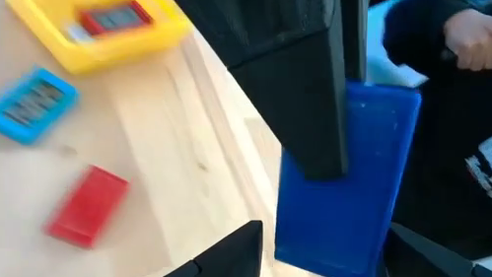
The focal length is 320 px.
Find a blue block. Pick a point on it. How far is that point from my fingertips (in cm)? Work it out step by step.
Where the fingertips would meet: pixel (321, 235), depth ≈ 11.0 cm
Blue block: pixel (27, 110), depth ≈ 25.4 cm
Forward = object depth - fingertip depth = 25.4 - 11.0 = 14.4 cm
Right of the fingertips ≈ -22.3 cm
Down from the fingertips ≈ -7.5 cm
Straight-line distance = √(forward² + right² + down²) = √(14.4² + (-22.3)² + (-7.5)²) = 27.6 cm
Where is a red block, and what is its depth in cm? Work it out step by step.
Position in the image: (93, 201)
Edge pixels: (67, 239), (110, 173)
Span in pixels = √((110 - 67)² + (239 - 173)²) = 79 px
Physical span ≈ 6.1 cm
Depth = focal length · physical span / span in pixels = 320 · 6.1 / 79 = 24.7 cm
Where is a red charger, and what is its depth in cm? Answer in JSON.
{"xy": [125, 17], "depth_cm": 31.7}
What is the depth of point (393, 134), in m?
0.082
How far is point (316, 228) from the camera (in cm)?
9.6
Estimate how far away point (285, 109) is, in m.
0.081
